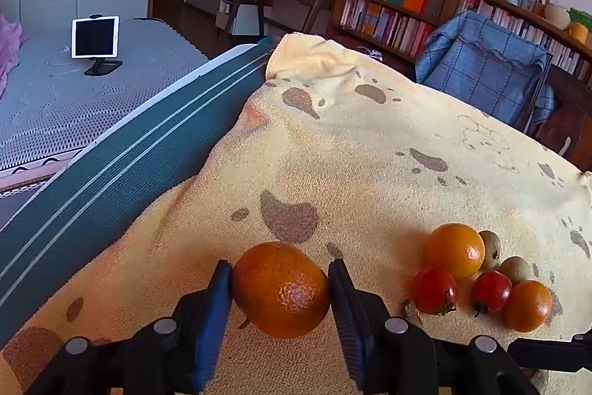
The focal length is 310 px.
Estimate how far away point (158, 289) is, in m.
0.135
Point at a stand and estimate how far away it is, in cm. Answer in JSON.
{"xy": [102, 66], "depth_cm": 106.8}
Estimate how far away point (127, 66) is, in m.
1.110
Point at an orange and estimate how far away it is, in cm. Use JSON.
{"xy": [279, 286], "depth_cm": 10.2}
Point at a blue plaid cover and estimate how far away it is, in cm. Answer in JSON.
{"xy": [472, 59], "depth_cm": 104.9}
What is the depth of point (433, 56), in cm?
117.8
